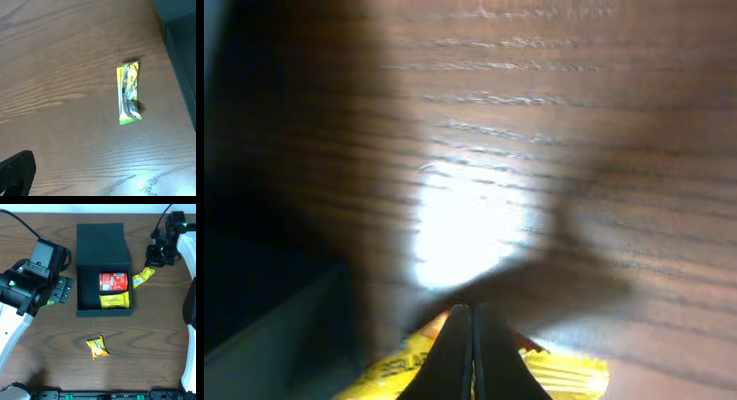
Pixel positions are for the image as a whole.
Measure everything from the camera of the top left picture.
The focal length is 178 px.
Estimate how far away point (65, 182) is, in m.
0.390
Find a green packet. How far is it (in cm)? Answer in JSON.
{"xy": [129, 92], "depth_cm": 33.4}
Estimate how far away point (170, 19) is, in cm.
26.7
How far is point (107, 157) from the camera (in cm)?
36.6
